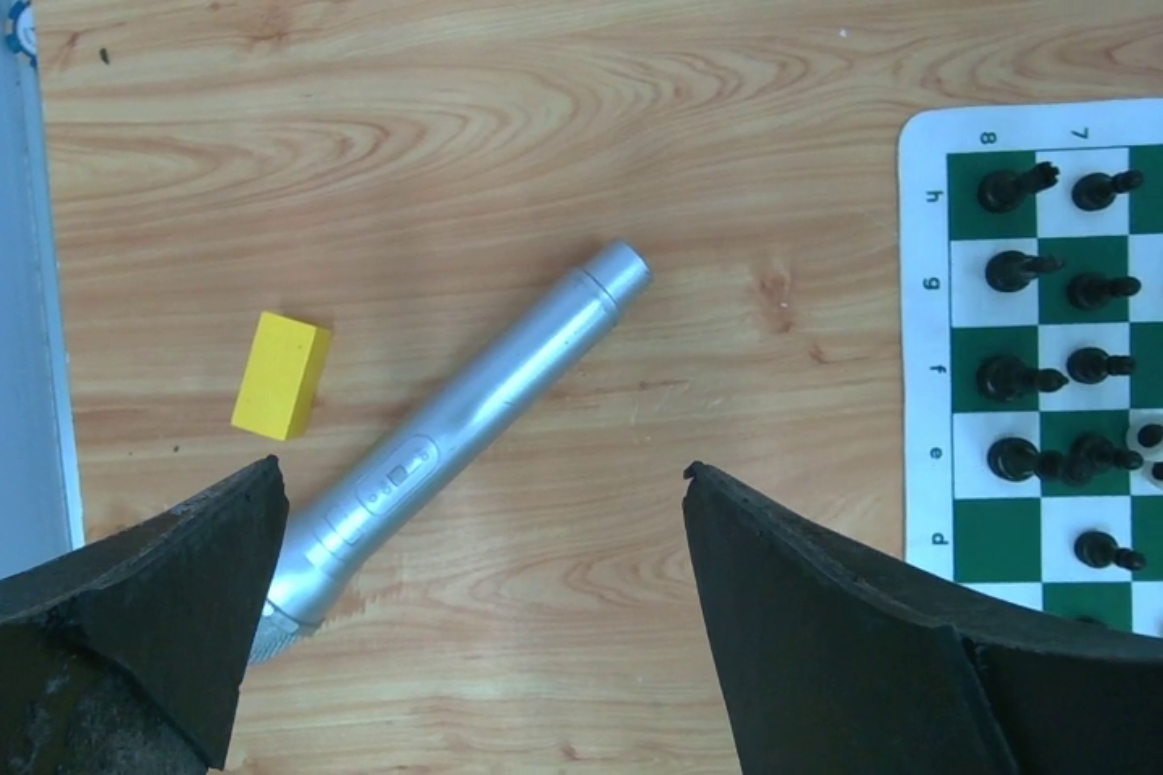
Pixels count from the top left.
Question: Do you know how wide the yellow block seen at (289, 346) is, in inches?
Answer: Best guess: 1.2 inches.

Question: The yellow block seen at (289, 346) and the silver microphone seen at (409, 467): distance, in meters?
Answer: I'd say 0.071 meters.

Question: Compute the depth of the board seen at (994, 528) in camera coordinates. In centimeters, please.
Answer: 29.9 centimeters, roughly.

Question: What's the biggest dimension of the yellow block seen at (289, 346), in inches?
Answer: It comes to about 1.9 inches.

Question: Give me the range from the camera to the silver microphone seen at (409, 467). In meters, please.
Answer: Roughly 0.279 meters from the viewpoint.

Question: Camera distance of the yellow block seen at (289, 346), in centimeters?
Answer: Close to 28.9 centimeters.

